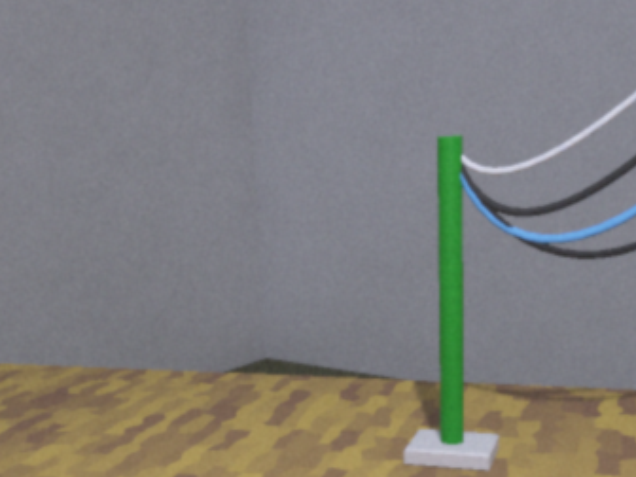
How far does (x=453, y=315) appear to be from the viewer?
0.744 metres

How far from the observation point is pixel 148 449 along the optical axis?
81.9 cm

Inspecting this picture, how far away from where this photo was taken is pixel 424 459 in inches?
29.45

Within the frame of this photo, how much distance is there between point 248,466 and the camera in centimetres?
76.7

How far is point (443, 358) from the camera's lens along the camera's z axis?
751 mm
